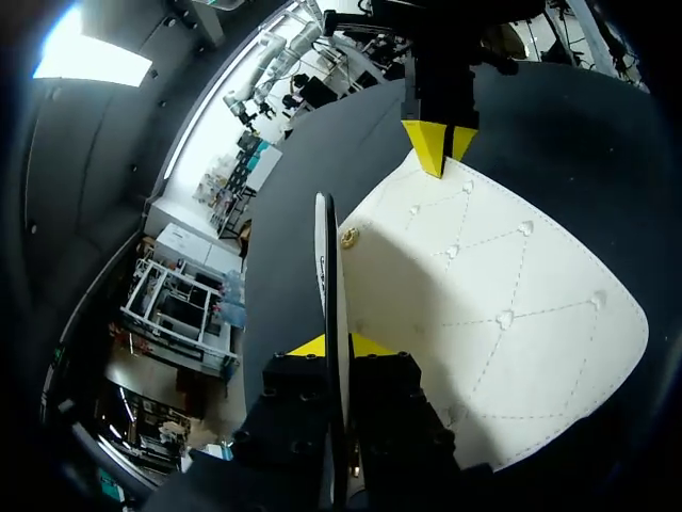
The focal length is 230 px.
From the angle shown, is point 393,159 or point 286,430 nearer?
point 286,430

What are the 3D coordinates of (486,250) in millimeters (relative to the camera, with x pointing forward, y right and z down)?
(100, 76, -2)

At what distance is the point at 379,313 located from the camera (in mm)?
135

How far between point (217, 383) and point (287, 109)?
5987mm

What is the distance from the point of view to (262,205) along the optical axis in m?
0.983

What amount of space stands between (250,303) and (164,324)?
3113mm

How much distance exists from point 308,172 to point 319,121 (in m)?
0.494

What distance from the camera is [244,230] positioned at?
4911mm

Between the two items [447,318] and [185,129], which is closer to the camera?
[447,318]

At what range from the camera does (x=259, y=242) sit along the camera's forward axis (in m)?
0.713

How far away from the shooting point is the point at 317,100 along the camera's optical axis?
3.703 metres

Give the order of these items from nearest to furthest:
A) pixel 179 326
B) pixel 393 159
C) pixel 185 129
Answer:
pixel 393 159
pixel 179 326
pixel 185 129

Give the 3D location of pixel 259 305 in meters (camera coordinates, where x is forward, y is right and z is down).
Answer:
(0.465, -0.178, 0.113)

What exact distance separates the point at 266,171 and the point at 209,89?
4.933 m

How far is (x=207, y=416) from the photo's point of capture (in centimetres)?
275.3

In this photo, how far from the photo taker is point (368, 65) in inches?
66.13

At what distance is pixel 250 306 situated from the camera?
0.516 m

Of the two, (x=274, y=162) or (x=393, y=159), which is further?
(x=274, y=162)

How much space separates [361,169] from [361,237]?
0.214 m

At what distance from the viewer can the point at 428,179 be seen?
14.6cm

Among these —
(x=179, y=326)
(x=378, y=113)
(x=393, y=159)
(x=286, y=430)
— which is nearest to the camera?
(x=286, y=430)

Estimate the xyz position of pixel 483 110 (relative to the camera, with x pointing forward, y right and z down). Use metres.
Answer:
(0.184, 0.167, -0.168)

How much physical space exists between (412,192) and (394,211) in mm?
20
